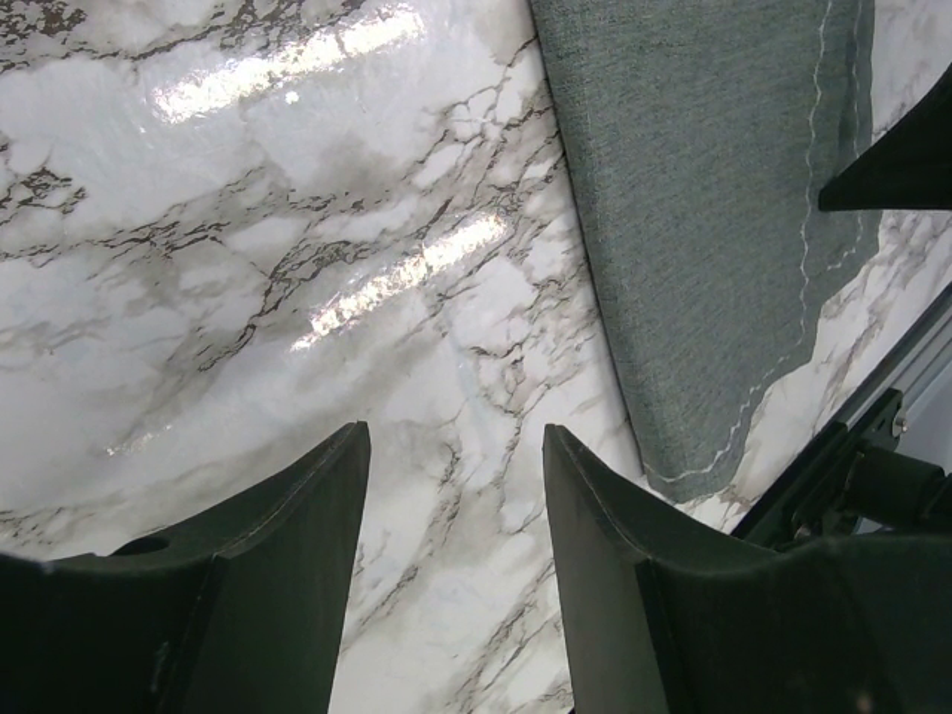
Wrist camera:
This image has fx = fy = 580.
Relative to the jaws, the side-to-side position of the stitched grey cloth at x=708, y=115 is 4.7 inches to the right.
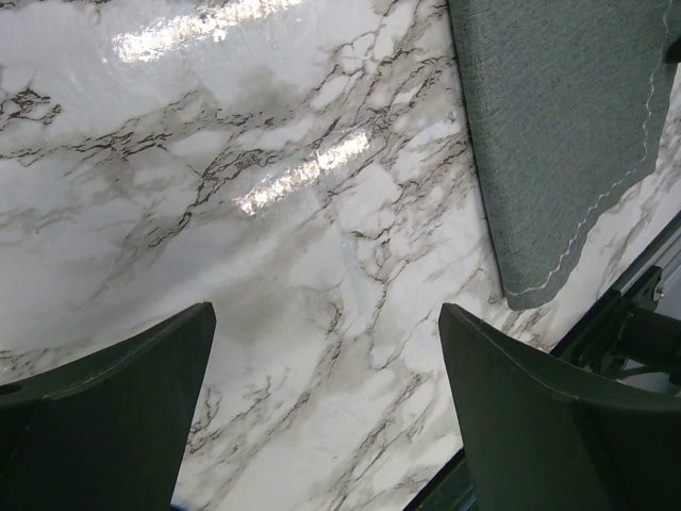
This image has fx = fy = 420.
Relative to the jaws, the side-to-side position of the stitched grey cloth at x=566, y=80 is 6.4 inches to the right.
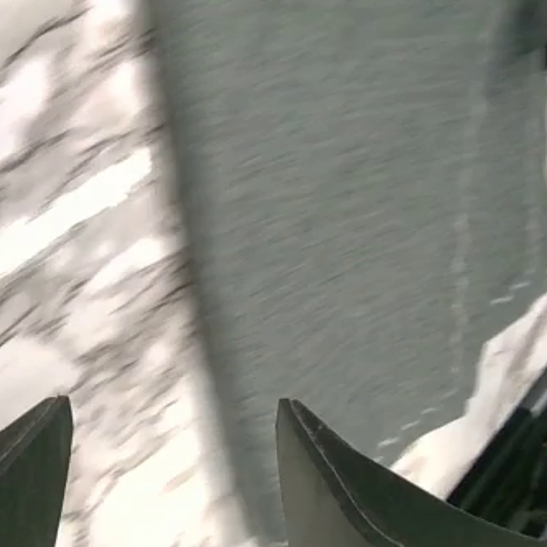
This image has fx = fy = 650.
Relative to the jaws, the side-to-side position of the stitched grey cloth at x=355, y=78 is 2.8 inches to the right.
